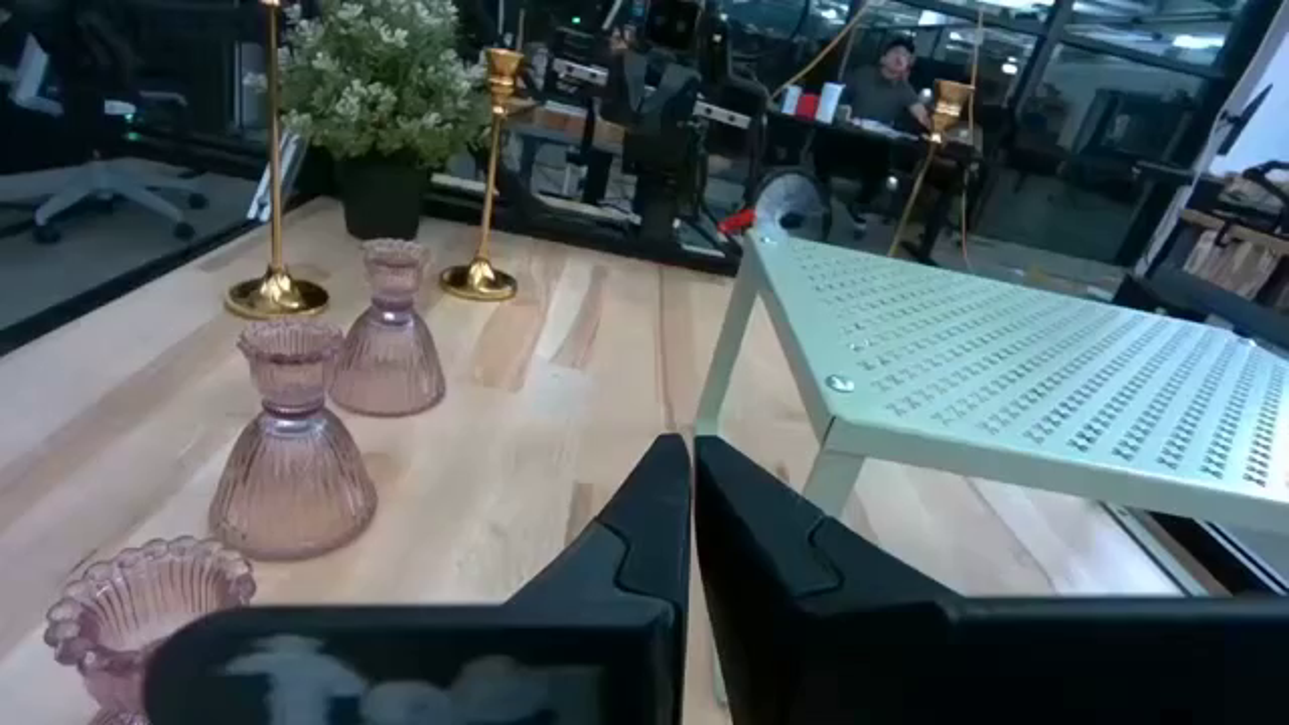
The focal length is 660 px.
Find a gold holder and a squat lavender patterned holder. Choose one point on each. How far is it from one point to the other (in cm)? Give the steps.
Gold holder: pixel (472, 280), depth: about 55.7 cm
Squat lavender patterned holder: pixel (387, 383), depth: about 38.5 cm
Offset in the image plane: about 8.1 cm
Depth offset = 55.7 - 38.5 = 17.2 cm
Total distance = sqrt(offset in the image plane^2 + depth offset^2) = sqrt(8.1^2 + 17.2^2) = 19.0 cm
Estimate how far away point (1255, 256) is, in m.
2.614
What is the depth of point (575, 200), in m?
0.746
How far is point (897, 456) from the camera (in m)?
0.203
